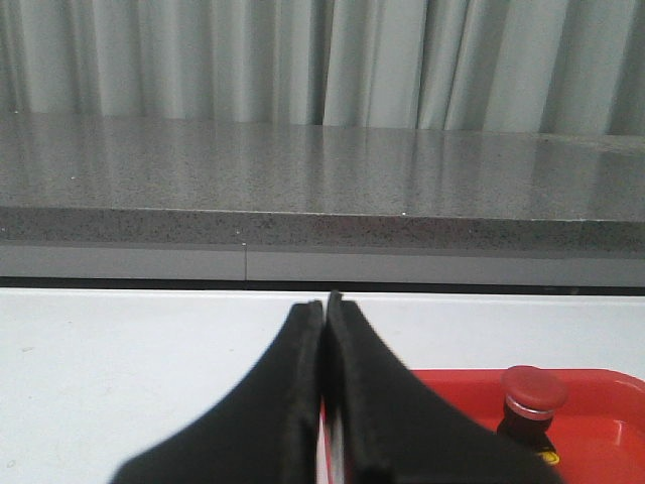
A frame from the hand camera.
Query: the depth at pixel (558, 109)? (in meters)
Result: 1.144 m
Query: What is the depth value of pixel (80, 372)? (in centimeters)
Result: 43.5 cm
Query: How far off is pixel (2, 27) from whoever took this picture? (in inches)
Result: 40.9 in
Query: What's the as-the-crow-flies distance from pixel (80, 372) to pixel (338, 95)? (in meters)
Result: 0.798 m
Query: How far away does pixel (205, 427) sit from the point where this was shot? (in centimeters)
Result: 6.6 cm
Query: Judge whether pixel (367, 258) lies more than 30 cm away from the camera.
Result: yep
